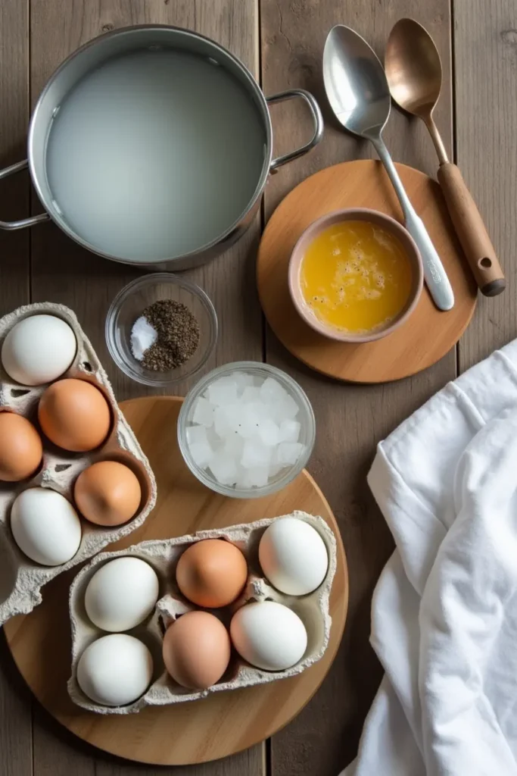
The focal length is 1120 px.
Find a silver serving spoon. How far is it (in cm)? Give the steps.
Pixel: (369, 122)
Edge pixels: (332, 29), (449, 308)
Size in pixels = √((449 - 332)² + (308 - 29)²) = 303 px
True size ≈ 20.0 cm
Distance = focal length · true size / size in pixels = 1120 · 20.0 / 303 = 73.9 cm
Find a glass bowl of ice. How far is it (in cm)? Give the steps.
Pixel: (246, 429)
Edge pixels: (185, 461), (306, 396)
Size in pixels = √((306 - 185)² + (461 - 396)²) = 137 px
True size ≈ 8.7 cm
Distance = focal length · true size / size in pixels = 1120 · 8.7 / 137 = 71.1 cm
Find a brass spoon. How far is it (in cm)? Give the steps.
Pixel: (422, 102)
Edge pixels: (398, 21), (493, 295)
Size in pixels = √((493 - 398)² + (295 - 21)²) = 290 px
True size ≈ 19.2 cm
Distance = focal length · true size / size in pixels = 1120 · 19.2 / 290 = 74.2 cm
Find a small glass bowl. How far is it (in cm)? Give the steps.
Pixel: (301, 418)
Edge pixels: (188, 467), (304, 393)
Size in pixels = √((304 - 188)² + (467 - 393)²) = 138 px
True size ≈ 8.8 cm
Distance = focal length · true size / size in pixels = 1120 · 8.8 / 138 = 71.4 cm
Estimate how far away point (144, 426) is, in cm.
71.5
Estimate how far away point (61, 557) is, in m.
0.66
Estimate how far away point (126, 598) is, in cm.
66.1
